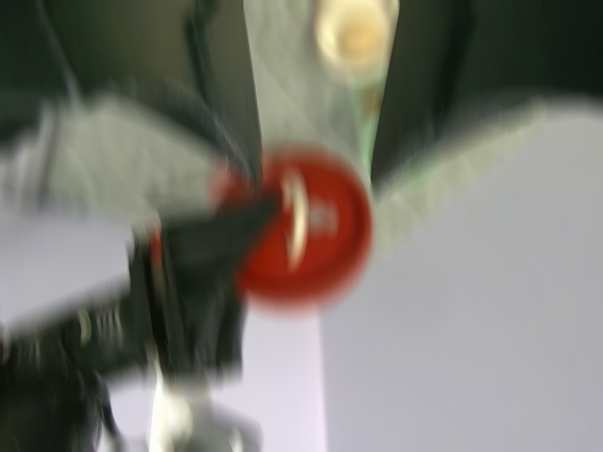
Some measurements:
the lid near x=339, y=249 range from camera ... 246 mm
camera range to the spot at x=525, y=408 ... 501 mm
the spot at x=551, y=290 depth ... 530 mm
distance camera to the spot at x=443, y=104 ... 75 mm
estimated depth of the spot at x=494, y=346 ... 571 mm
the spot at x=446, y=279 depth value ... 699 mm
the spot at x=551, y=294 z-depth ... 528 mm
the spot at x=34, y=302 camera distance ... 643 mm
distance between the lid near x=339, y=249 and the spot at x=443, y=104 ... 176 mm
